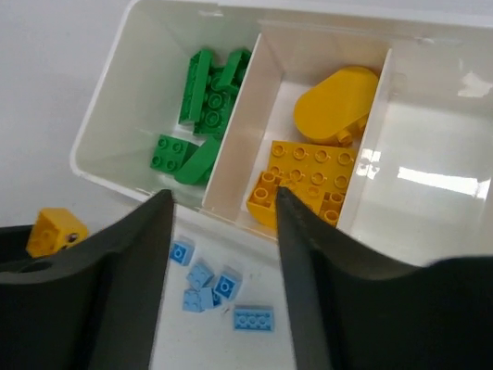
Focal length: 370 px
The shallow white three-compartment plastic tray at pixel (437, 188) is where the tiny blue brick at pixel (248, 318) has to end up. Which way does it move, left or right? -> right
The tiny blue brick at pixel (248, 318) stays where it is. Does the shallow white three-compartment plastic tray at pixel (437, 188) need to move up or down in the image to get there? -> down
